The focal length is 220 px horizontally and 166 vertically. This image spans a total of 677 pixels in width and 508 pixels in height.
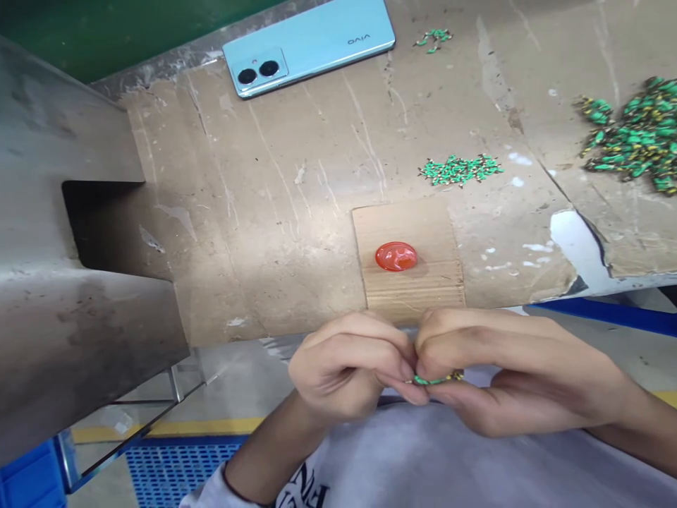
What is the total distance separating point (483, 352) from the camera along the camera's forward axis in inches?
3.75

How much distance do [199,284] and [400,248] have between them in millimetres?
230

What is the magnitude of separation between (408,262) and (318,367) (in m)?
0.12

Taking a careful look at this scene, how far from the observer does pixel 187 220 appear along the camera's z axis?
25.0 cm

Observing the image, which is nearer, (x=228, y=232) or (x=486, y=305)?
(x=486, y=305)

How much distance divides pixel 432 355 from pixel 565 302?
0.97 m

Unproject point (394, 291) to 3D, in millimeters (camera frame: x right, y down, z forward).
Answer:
(55, 49, 220)

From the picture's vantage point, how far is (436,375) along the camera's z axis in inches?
4.10

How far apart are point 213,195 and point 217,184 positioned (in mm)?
17

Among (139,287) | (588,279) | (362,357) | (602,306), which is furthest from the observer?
(602,306)

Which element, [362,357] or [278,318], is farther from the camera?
[278,318]

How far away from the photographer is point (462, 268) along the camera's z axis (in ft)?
0.70

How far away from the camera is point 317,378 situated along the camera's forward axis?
4.78 inches

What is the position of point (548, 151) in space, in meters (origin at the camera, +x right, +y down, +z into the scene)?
(0.182, -0.117, 0.200)

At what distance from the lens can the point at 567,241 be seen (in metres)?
0.20

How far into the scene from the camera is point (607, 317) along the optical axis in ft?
2.42

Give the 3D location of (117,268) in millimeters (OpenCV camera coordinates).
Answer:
(-288, 25, 275)

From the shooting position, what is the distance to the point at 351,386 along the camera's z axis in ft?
0.43

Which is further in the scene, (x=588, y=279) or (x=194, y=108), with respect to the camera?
(x=194, y=108)

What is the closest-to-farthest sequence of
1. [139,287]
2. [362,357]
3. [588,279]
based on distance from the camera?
[362,357]
[588,279]
[139,287]

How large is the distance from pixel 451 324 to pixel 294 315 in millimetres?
165

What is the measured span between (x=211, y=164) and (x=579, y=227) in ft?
1.21

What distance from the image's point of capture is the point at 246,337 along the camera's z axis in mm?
247
